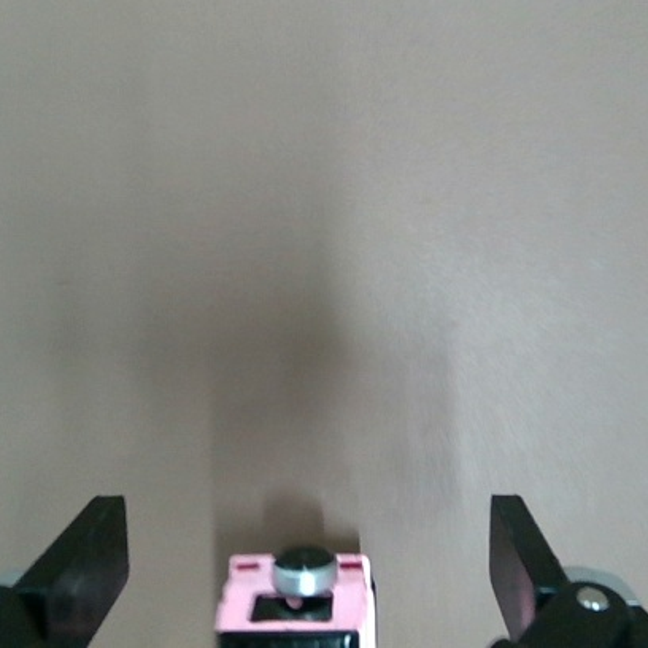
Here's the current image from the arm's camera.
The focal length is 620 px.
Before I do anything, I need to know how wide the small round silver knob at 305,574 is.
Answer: around 1.9 cm
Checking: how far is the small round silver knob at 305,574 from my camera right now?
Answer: around 18.6 cm
